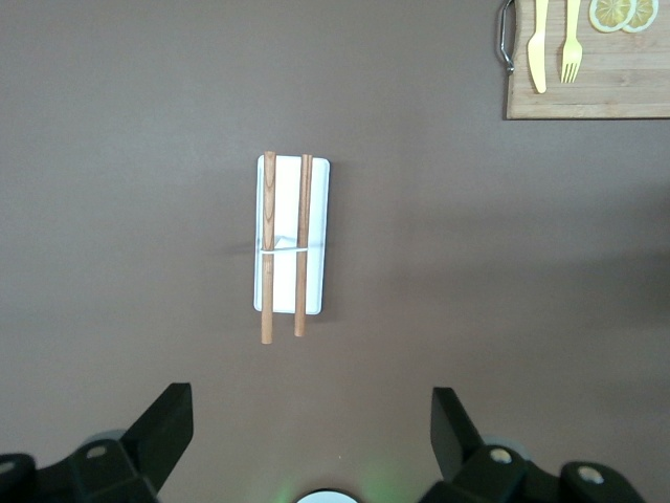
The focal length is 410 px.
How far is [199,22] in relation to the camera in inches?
22.16

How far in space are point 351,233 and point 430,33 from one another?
0.306 meters

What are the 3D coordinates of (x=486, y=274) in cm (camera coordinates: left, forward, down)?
(-23.2, 63.6, 2.8)

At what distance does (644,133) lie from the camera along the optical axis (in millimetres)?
599

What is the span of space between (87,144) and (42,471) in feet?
2.006

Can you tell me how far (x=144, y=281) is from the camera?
633 millimetres

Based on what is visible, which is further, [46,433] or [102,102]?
[46,433]

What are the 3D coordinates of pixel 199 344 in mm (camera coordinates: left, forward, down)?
(224, 654, 142)

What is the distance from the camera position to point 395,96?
58.5cm

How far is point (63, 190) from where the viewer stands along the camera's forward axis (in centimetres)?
60.5

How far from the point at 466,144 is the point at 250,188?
12.88 inches

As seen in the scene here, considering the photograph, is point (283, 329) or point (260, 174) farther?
point (283, 329)

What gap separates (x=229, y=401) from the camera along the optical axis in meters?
0.673

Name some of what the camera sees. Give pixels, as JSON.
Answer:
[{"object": "white tray", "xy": [292, 236]}]

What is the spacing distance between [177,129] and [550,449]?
799 millimetres

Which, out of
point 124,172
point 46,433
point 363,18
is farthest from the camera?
point 46,433

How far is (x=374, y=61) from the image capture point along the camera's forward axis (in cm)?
57.6

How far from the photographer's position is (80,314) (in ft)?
2.105
